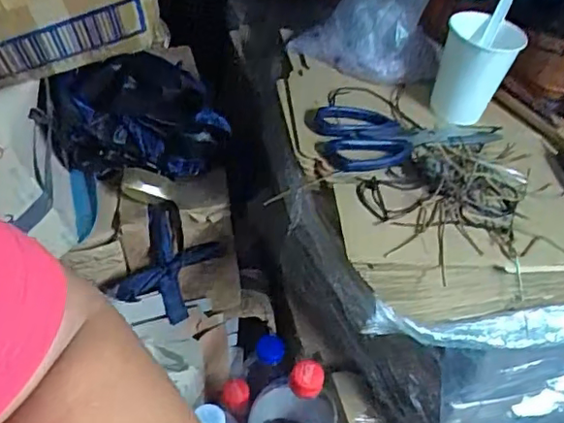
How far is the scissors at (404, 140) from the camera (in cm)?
52.5
